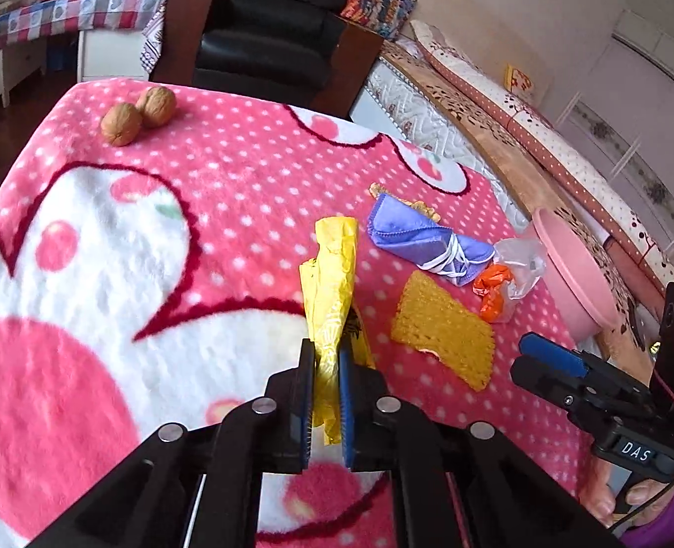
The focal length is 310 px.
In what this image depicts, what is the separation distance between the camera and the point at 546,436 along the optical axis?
6.79 inches

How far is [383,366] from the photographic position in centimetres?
16.1

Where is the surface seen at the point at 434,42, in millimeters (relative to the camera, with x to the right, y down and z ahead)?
(493, -1132, 1127)

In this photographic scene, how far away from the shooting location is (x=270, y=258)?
0.565ft

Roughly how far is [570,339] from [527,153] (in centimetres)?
73.6

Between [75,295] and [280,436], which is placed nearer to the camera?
[280,436]

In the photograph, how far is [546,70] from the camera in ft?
5.55

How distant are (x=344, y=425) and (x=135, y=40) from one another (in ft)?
4.72

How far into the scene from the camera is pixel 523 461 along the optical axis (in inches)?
2.11

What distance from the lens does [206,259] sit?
153 millimetres

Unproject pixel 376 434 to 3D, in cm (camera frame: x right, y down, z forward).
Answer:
(1.1, 4.3, 7.3)

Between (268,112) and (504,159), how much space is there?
1.991 feet

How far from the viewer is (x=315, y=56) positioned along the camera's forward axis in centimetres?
104.8

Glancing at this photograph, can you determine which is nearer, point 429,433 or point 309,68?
point 429,433

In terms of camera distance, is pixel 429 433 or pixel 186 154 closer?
pixel 429 433

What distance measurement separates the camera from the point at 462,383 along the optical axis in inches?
6.93

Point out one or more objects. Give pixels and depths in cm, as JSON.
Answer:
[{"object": "snack wrapper", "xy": [332, 278], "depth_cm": 12.2}, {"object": "pink polka-dot blanket", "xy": [245, 179], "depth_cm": 20.0}]

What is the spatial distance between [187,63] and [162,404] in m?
1.30
